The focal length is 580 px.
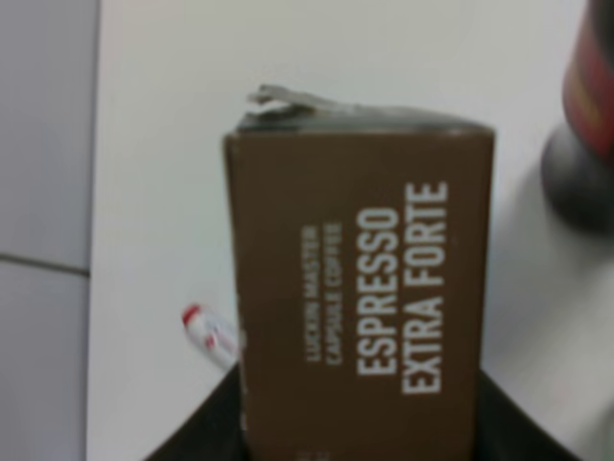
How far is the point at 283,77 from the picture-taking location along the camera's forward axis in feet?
1.11

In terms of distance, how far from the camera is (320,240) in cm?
7.3

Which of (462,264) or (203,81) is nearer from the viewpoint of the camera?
(462,264)

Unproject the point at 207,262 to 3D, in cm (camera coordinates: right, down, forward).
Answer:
(-5.7, 1.6, 31.8)

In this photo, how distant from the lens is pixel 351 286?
75 millimetres

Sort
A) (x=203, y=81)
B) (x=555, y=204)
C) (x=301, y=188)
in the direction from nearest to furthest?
(x=301, y=188) → (x=555, y=204) → (x=203, y=81)

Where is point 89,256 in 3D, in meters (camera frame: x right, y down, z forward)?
(-0.131, 0.014, 0.345)

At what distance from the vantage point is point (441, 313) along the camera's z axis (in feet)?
0.25

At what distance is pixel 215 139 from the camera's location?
339 millimetres

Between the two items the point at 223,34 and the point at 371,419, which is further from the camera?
the point at 223,34

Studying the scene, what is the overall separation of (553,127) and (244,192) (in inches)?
10.01

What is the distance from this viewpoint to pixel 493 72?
301 millimetres

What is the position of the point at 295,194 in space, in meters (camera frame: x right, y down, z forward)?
(-0.002, -0.005, 0.071)

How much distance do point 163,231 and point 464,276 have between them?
0.905ft

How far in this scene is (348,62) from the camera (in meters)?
0.33

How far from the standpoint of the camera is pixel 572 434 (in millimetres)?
251

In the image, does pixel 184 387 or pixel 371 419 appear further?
pixel 184 387

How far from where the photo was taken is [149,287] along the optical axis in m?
0.33

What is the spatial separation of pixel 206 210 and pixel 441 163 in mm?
267

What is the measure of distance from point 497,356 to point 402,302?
20.9 cm

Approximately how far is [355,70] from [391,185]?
26.9 cm

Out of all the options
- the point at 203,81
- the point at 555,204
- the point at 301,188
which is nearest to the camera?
the point at 301,188

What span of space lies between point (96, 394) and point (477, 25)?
0.28 meters
